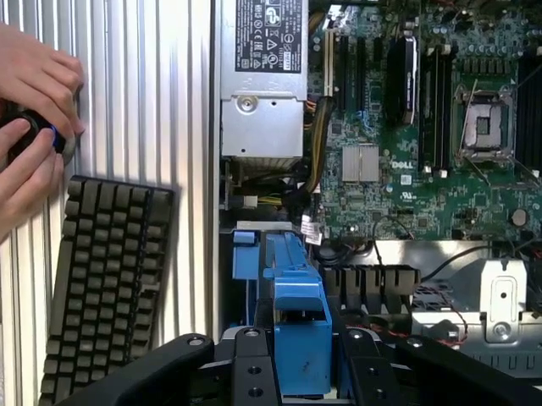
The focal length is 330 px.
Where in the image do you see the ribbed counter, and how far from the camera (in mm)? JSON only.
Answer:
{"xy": [182, 101], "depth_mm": 423}

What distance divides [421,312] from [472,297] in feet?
0.20

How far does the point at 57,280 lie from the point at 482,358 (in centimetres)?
48.0

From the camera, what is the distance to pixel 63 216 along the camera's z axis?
0.42m

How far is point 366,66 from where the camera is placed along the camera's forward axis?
1.328 ft

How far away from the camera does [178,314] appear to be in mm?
429

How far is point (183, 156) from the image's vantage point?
425 mm

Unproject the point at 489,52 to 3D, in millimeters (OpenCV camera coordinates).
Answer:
(267, -189, 402)

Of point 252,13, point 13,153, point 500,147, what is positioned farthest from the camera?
point 500,147

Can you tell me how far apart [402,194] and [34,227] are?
0.47 metres

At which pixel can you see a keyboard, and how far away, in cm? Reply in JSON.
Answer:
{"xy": [107, 288], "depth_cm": 39.8}

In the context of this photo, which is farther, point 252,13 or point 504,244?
point 504,244

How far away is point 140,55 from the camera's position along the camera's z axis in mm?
418

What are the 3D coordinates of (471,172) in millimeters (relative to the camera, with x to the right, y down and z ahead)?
(252, -44, 415)

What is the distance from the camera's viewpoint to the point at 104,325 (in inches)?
15.56

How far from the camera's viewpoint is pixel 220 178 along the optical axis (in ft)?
0.92

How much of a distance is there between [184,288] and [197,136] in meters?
0.20

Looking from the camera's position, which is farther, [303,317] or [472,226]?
[472,226]

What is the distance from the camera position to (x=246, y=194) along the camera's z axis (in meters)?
0.34
